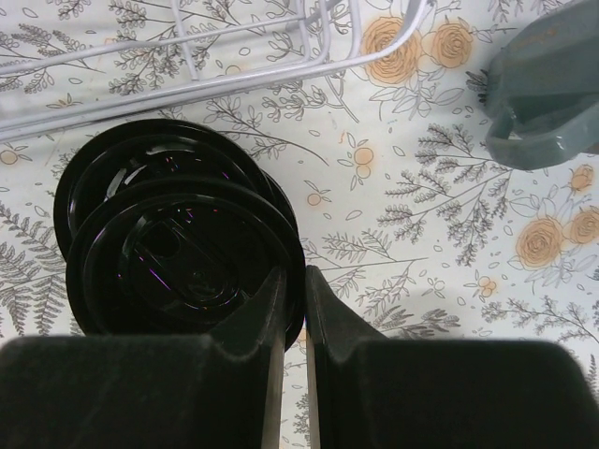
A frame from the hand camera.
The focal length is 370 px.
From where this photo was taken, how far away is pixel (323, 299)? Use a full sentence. Along the camera's viewing axis, pixel (323, 299) is 105 millimeters out.
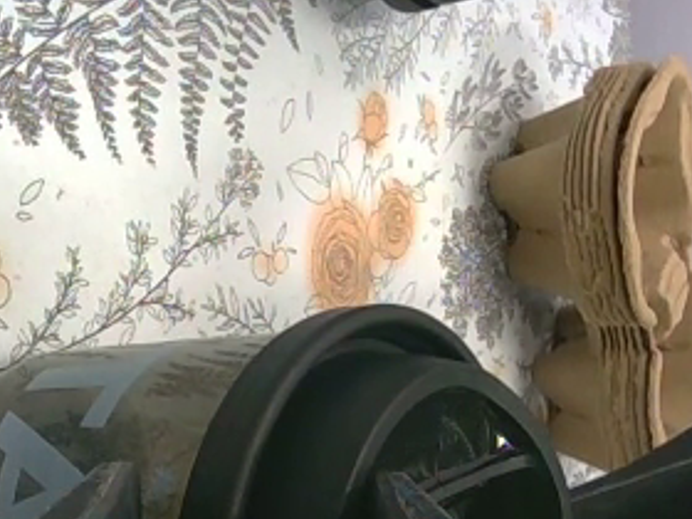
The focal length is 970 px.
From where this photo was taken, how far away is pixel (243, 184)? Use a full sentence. Along the camera's viewing axis, pixel (243, 184) is 293 millimeters out.
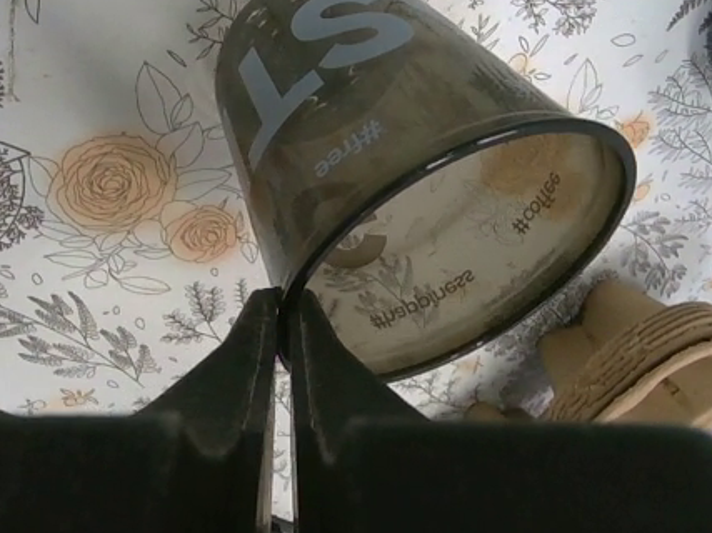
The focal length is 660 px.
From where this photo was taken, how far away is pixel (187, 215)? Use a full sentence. Along the camera's viewing axis, pixel (187, 215) is 230 millimeters out.
